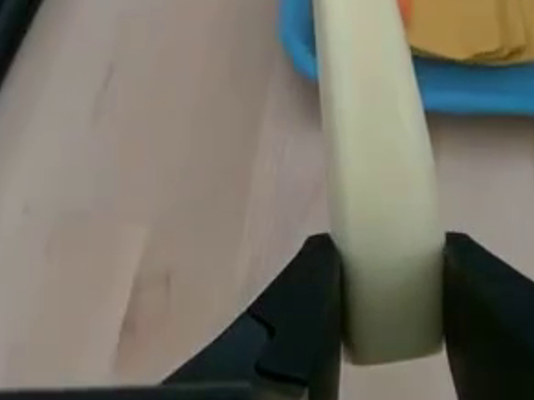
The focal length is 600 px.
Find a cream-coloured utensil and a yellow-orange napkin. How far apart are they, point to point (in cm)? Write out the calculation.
Cream-coloured utensil: at (382, 175), depth ≈ 10.5 cm
Yellow-orange napkin: at (483, 13), depth ≈ 32.8 cm
Difference across the image ≈ 11.1 cm
Depth difference = 32.8 - 10.5 = 22.3 cm
Total distance = sqrt(difference across the image^2 + depth difference^2) = sqrt(11.1^2 + 22.3^2) = 24.9 cm
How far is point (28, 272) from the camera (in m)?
0.289
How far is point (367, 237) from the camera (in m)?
0.101
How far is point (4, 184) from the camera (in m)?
0.315
